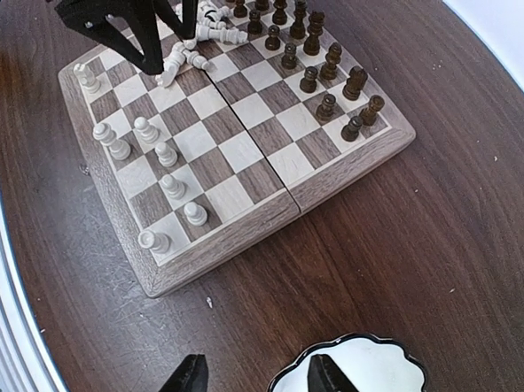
Relative to my fingers, the cream-white turned pawn @ column 196, row 214 is on my left.
Moving straight along its axis, the tool tip reaches the level of the board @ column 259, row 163 after 18.1 centimetres.
To line up with the white bowl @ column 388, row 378, the gripper must shift right.
The approach-axis offset between the TCP and the cream-white turned pawn @ column 196, row 214 is 13.6 centimetres.
In gripper coordinates, the vertical delta from the gripper's pointing axis to the board is 2.3 centimetres up.
The up/down offset of the white bowl from the tool axis, in the gripper's frame, is 12.7 centimetres down.
Only counting the approach direction, the white bowl is forward of the fingertip plane by 7.2 centimetres.
